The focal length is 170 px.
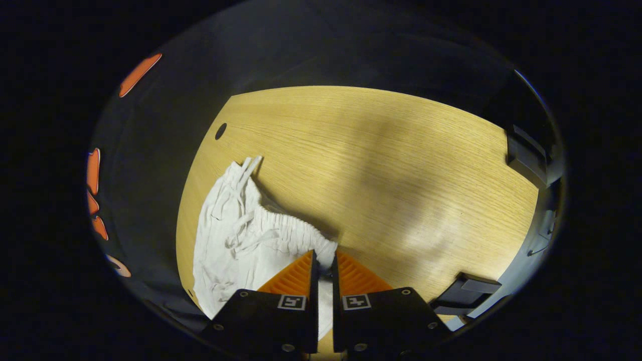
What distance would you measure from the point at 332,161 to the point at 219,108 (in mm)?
494

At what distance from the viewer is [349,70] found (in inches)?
17.03

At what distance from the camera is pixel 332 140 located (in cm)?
18.1

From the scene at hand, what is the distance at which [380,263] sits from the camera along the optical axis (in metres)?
0.126

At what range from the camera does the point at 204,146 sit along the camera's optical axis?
0.381 m

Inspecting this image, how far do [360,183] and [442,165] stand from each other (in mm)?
85

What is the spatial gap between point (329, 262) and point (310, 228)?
1.60 inches

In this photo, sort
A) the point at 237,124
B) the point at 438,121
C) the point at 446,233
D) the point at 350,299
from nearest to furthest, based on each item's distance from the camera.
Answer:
the point at 350,299 < the point at 446,233 < the point at 438,121 < the point at 237,124

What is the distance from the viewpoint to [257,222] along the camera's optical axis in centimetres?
17.9

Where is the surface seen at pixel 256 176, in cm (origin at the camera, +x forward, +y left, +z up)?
(22.3, 9.7, 1.3)

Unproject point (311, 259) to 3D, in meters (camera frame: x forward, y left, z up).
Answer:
(0.120, 0.009, -0.071)

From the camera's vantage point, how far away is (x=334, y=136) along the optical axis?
0.180 m

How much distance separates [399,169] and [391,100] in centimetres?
10.3

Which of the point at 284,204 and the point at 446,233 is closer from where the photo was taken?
the point at 446,233

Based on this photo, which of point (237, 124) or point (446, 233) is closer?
point (446, 233)

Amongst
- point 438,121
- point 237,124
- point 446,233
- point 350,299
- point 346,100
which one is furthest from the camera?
point 237,124

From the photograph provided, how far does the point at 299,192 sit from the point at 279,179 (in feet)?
0.130

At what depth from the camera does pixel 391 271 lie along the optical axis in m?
0.119

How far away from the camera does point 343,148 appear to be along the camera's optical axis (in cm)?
17.2

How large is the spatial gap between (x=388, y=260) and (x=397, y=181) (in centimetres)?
8.5

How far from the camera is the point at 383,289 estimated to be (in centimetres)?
7.3

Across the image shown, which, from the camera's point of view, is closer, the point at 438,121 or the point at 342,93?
the point at 438,121

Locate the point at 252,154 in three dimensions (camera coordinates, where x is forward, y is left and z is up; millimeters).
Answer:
(241, 115, 55)
